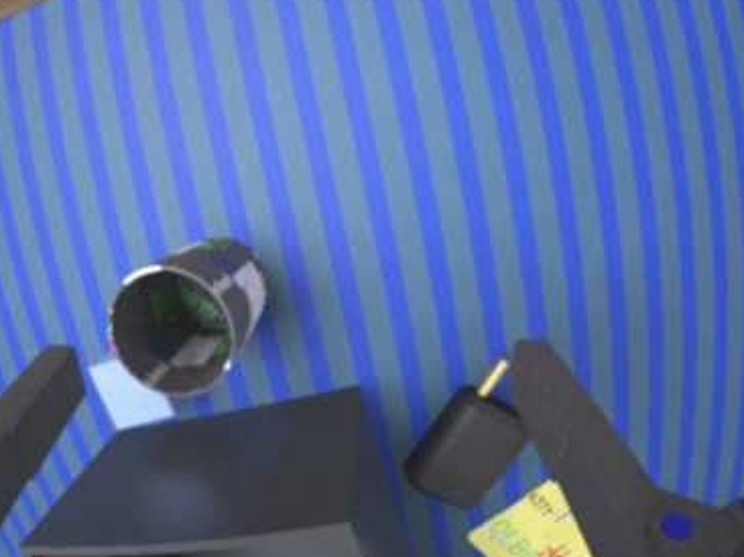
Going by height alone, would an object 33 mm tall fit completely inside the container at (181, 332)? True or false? true
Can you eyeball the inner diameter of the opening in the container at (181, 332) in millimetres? 36
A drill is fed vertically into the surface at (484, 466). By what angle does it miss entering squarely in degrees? 1
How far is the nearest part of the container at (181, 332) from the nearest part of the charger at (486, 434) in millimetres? 74
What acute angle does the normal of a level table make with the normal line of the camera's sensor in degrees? 14
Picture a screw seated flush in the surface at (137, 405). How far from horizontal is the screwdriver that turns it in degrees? 90
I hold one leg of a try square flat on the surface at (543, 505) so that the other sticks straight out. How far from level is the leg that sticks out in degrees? 90
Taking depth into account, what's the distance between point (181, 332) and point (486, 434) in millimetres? 112
